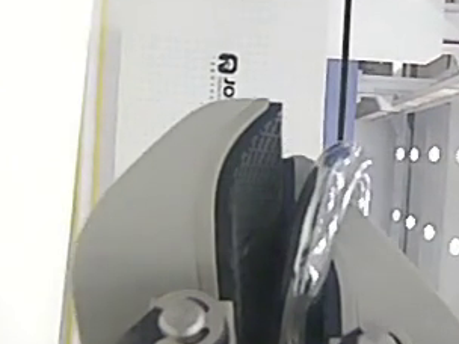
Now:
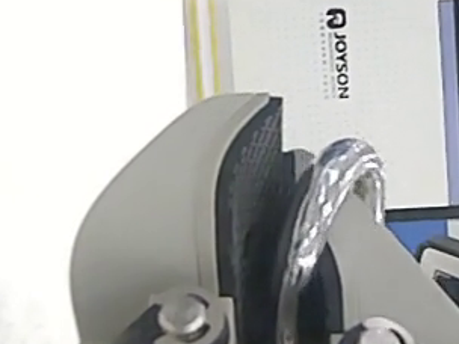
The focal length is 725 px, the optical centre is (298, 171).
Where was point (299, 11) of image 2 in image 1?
[192, 51]
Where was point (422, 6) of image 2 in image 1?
[311, 63]
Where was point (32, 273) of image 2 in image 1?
out of view
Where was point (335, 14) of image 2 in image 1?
[227, 59]
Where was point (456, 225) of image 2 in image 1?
hidden
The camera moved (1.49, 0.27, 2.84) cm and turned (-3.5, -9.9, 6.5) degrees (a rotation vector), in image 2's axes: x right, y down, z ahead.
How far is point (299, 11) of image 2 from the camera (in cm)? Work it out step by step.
In image 1: (192, 51)
Lens distortion: small
With the camera's turn undone = (192, 51) rotated by (3.5, 9.9, -6.5) degrees = (302, 12)
Parallax in x = 302 - 299 = 3 px, too small to triangulate
Estimated depth: about 340.8 cm
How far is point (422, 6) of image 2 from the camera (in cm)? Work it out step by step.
In image 1: (311, 63)
Lens distortion: small
With the camera's turn undone = (311, 63) rotated by (3.5, 9.9, -6.5) degrees = (423, 7)
Parallax in x = 423 - 422 = 1 px, too small to triangulate
Estimated depth: about 330.9 cm
